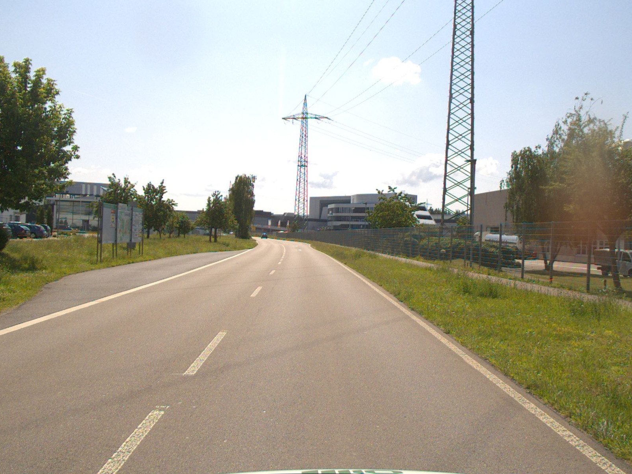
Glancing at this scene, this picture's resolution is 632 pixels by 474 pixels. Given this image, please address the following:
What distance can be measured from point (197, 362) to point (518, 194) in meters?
43.5

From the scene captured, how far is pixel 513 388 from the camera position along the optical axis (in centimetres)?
643

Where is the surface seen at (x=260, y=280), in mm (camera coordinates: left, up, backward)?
(1846, -1374, -21281)

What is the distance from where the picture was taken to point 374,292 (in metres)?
17.3

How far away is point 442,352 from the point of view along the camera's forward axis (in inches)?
329

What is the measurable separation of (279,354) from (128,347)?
207 cm

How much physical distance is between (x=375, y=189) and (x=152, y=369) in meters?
56.3

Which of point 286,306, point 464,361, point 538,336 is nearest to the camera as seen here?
point 464,361

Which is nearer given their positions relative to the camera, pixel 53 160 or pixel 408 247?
pixel 53 160

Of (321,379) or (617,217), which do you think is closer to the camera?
(321,379)

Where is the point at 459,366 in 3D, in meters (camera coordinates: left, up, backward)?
(-1.71, -1.48, -7.62)

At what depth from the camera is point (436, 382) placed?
677 cm

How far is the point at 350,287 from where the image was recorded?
61.1 feet

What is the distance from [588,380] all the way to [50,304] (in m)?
10.9

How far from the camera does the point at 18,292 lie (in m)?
15.7

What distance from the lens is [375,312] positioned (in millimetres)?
12802

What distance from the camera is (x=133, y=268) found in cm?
2711

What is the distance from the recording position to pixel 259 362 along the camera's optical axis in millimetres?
7807

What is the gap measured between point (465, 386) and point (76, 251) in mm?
28537

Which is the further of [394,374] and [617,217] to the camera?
[617,217]

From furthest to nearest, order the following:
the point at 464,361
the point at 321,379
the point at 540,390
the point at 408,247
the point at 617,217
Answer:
the point at 408,247
the point at 617,217
the point at 464,361
the point at 321,379
the point at 540,390

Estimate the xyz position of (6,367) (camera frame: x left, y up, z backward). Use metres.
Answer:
(3.47, -1.39, -7.17)

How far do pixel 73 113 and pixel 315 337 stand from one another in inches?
744
